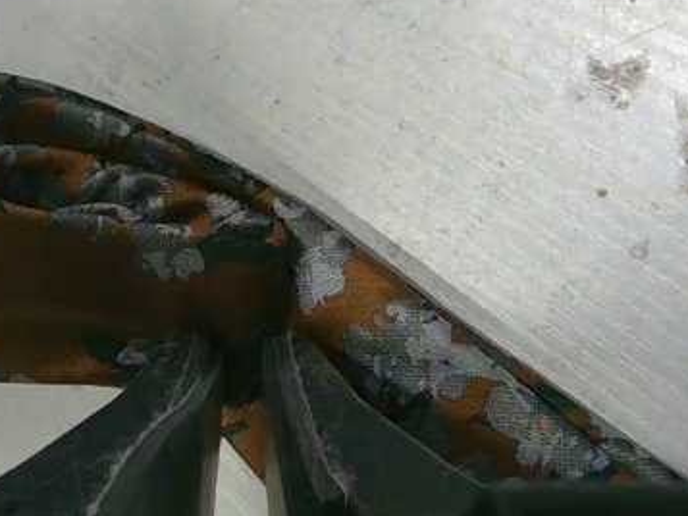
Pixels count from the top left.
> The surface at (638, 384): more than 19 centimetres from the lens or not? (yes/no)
No.
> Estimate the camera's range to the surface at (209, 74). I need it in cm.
16.7 centimetres.
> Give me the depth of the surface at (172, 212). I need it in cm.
13.7 centimetres.
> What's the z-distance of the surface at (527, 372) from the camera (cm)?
13.3 centimetres.
